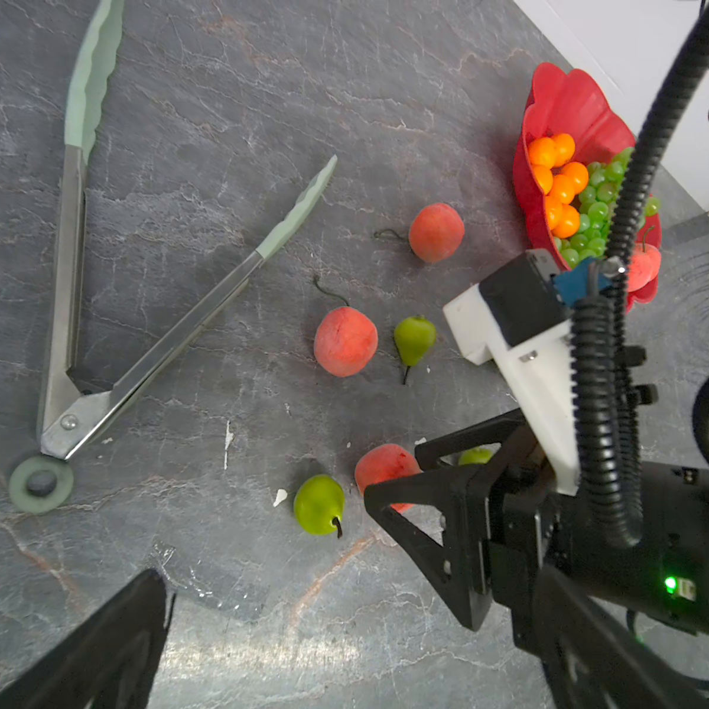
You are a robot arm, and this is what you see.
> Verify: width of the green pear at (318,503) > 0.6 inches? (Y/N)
Y
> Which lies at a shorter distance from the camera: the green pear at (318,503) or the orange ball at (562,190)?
green pear
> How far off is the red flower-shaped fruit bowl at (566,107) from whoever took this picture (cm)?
44
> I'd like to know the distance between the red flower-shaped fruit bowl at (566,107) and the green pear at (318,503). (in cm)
48
